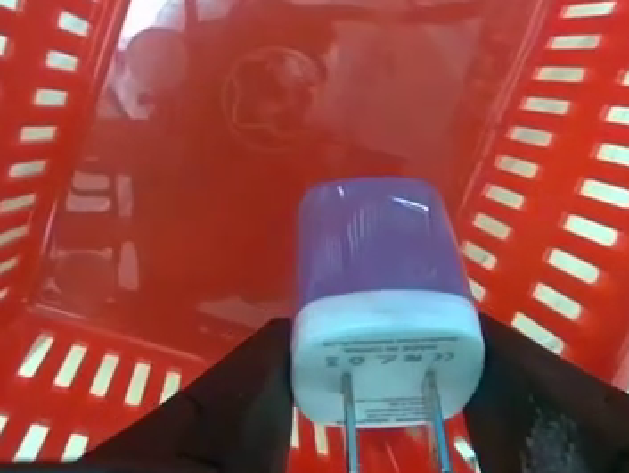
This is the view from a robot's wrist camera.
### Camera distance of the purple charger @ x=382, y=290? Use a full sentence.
The camera is separated from the purple charger @ x=382, y=290 by 3in.

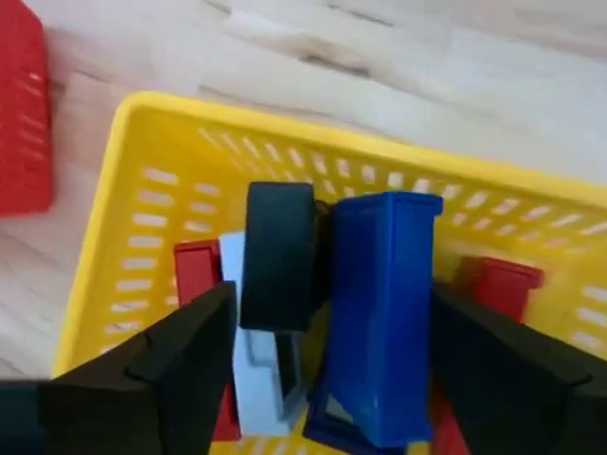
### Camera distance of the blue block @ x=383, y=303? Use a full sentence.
The camera is separated from the blue block @ x=383, y=303 by 4in.

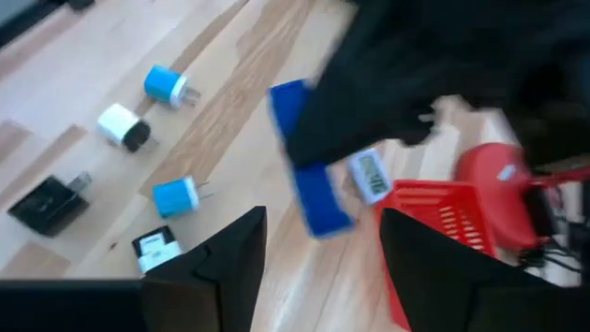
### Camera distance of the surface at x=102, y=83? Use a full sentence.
The camera is separated from the surface at x=102, y=83 by 12in.

